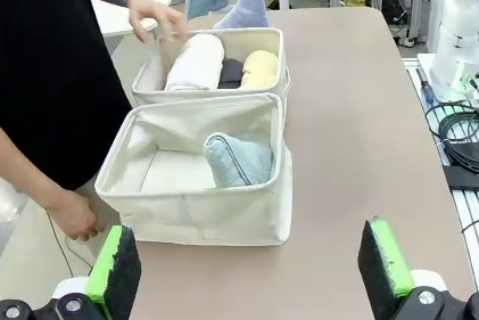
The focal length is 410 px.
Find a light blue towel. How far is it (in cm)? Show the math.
Position in the image: (241, 163)
Opposite edges: (238, 139), (238, 186)
Apparent size = 186 − 139 = 47 px
Physical size ≈ 6.4 cm
Depth = focal length × physical size / apparent size = 410 × 6.4 / 47 = 55.8 cm
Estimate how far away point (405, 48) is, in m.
2.60
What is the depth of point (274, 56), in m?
0.88
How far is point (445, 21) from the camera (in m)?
0.99
